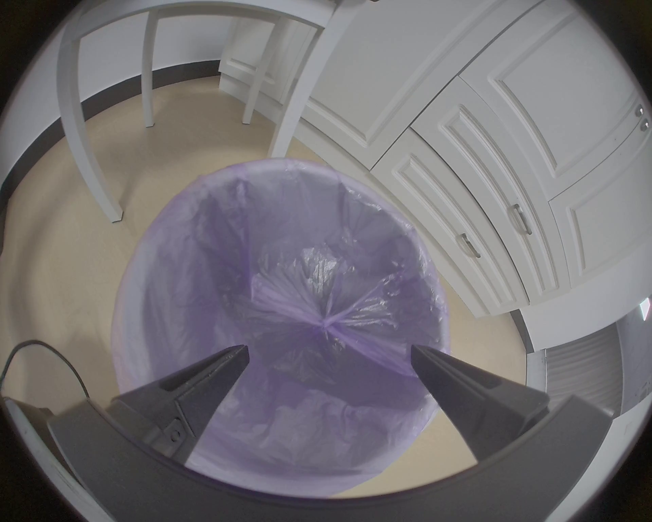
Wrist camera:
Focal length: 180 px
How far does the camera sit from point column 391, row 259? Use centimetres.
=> 18.2cm.
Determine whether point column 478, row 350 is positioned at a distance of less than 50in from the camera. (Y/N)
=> Y.
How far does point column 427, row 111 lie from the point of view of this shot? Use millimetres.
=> 312mm.
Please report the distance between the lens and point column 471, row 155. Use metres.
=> 0.320m.
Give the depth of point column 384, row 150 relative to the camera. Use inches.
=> 17.3in.
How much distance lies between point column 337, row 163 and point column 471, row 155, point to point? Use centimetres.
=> 40.3cm.
